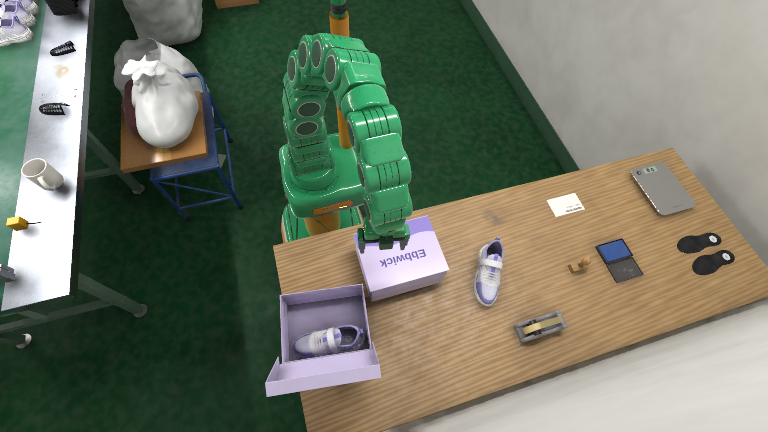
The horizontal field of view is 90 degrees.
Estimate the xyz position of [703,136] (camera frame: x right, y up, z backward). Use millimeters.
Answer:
(1379, 343, -1657)

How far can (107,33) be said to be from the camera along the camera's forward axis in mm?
2966

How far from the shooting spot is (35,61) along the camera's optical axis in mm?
1715

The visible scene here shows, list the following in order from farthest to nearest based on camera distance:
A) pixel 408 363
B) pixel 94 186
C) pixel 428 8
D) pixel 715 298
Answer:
pixel 428 8, pixel 94 186, pixel 715 298, pixel 408 363

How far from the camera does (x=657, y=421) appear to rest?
0.921ft

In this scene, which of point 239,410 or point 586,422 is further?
point 239,410

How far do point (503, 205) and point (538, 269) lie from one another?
270mm

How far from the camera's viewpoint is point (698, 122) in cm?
166.3

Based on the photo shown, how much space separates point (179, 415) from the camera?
179.9cm

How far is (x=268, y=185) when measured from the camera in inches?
94.68

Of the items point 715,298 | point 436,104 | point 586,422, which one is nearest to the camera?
point 586,422

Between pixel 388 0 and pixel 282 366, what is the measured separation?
3.251 meters

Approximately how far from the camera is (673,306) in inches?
51.64

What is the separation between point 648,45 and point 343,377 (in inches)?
78.68

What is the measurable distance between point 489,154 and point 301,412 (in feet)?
6.283

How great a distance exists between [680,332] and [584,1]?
5.766 feet

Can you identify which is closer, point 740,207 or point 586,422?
point 586,422

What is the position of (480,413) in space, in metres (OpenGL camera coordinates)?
(0.206, -0.421, -0.819)

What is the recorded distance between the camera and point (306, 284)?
1.283 meters

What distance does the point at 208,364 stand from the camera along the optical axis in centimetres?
190.7

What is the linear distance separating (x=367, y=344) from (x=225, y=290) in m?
1.198

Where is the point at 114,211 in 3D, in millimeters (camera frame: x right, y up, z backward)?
(-1592, 27, -2269)
